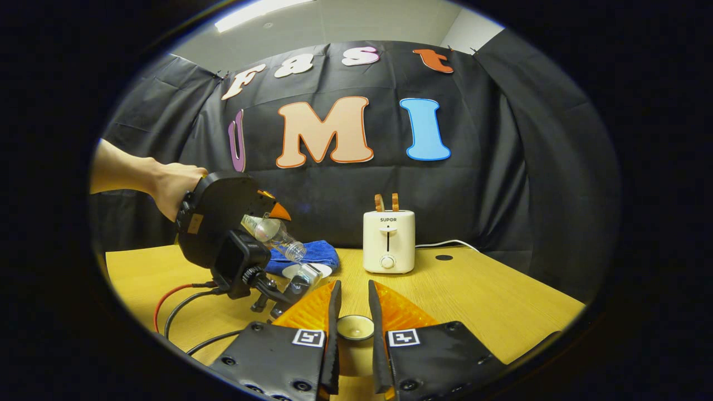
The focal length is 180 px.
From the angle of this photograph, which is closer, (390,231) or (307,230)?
(390,231)

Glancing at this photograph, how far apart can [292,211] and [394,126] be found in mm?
558

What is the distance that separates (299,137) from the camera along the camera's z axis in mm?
641

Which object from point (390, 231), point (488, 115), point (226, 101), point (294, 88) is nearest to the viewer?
point (390, 231)

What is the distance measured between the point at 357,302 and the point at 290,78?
1084 millimetres

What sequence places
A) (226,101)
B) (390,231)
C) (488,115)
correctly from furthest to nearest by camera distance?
(226,101) > (488,115) > (390,231)

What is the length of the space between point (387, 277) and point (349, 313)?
0.176 metres

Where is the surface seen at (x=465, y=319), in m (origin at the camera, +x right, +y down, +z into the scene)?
(0.165, 0.198, 0.180)

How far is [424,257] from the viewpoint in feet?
1.758

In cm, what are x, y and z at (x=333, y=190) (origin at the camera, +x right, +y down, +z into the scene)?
(-8.9, -6.4, 65.6)

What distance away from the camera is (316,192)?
2.186 feet

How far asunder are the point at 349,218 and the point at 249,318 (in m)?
0.523

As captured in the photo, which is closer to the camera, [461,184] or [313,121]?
[461,184]

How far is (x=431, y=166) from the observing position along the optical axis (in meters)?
0.595

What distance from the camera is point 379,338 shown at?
0.062 m

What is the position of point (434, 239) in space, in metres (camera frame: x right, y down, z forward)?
(0.293, 0.150, 0.626)

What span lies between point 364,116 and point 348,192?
0.347 meters

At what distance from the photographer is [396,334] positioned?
0.061 meters

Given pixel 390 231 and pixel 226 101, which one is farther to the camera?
pixel 226 101

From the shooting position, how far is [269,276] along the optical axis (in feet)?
1.250

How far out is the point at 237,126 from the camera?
58.3 cm

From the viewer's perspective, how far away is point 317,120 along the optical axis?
24.72 inches

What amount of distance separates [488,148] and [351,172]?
569mm
